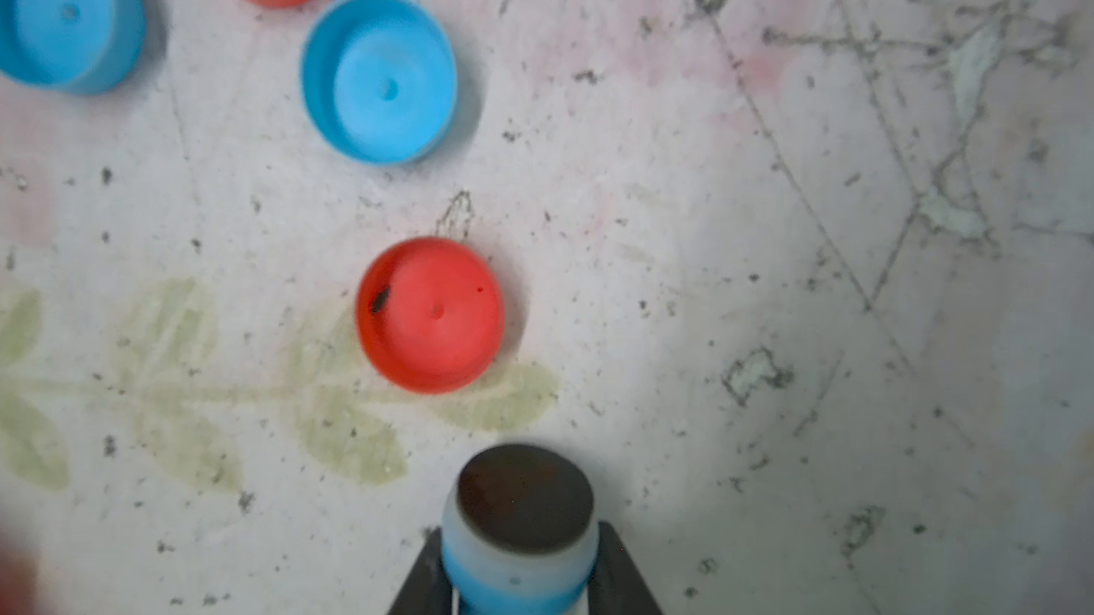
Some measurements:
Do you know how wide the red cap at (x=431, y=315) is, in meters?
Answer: Approximately 0.027m.
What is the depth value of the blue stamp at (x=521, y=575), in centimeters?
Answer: Approximately 7.5cm.
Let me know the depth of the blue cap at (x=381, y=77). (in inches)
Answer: Approximately 3.5in.
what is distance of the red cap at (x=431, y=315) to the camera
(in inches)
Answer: Approximately 3.7in.
